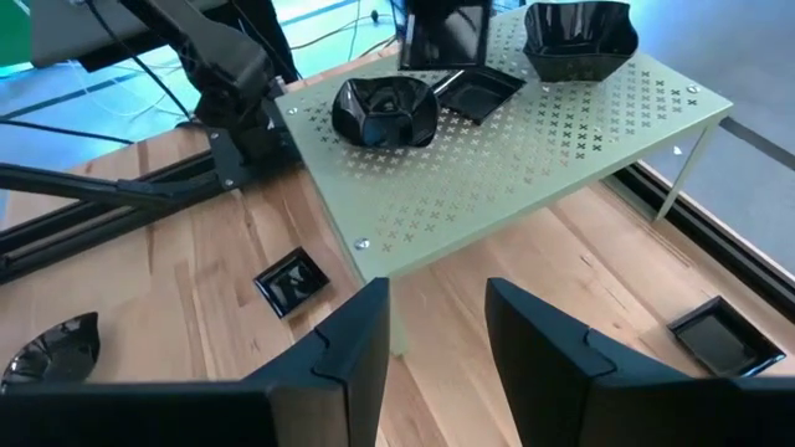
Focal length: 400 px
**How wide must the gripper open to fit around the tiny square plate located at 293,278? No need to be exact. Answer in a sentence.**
Edge to edge, the tiny square plate located at 293,278 spans 6 centimetres.

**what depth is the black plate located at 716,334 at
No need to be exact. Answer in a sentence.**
In camera coordinates, the black plate located at 716,334 has a depth of 35 centimetres.

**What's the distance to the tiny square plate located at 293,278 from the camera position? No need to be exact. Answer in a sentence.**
The range from the camera to the tiny square plate located at 293,278 is 43 centimetres.

